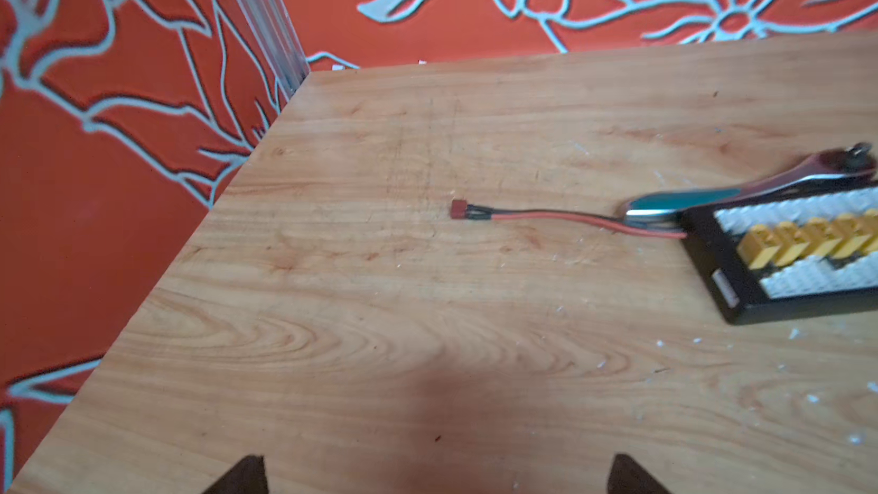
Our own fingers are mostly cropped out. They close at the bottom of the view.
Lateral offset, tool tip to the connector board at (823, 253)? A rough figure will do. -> My estimate is 20 centimeters right.
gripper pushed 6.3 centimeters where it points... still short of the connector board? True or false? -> true
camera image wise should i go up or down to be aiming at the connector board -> That's a move up.
